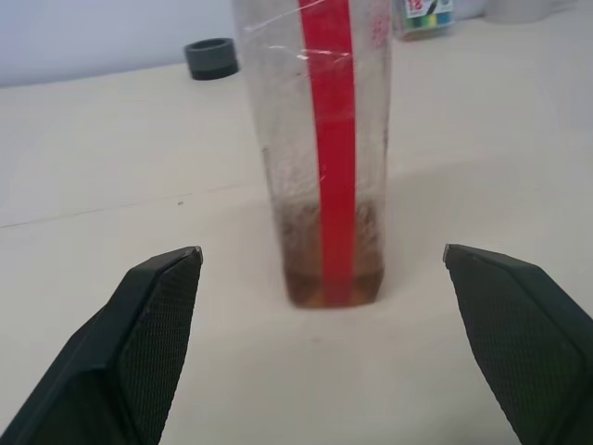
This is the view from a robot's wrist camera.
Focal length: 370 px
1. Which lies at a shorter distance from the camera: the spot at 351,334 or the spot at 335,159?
The spot at 335,159
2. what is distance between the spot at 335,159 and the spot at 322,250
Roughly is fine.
0.04 m
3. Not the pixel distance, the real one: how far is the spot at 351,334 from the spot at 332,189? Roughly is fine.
0.06 m
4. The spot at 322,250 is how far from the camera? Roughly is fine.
0.15 m
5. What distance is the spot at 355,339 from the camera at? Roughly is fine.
0.15 m
